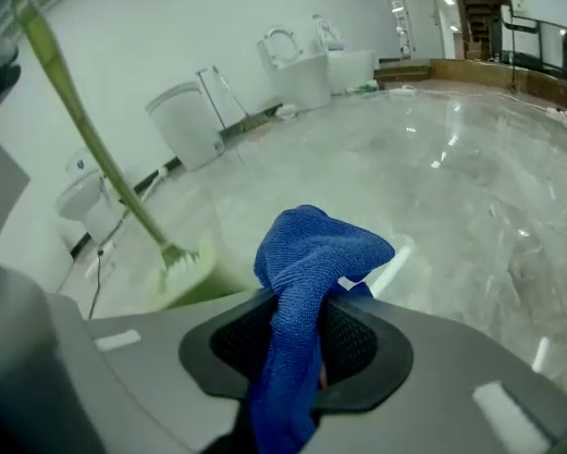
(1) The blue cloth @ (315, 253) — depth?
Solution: Roughly 9.5 cm from the viewpoint.
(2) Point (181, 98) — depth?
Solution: Roughly 64.3 cm from the viewpoint.
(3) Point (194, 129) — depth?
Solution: Roughly 78.1 cm from the viewpoint.
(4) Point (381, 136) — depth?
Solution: Roughly 40.7 cm from the viewpoint.
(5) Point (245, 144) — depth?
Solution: Roughly 93.5 cm from the viewpoint.
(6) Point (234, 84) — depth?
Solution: Roughly 125.3 cm from the viewpoint.
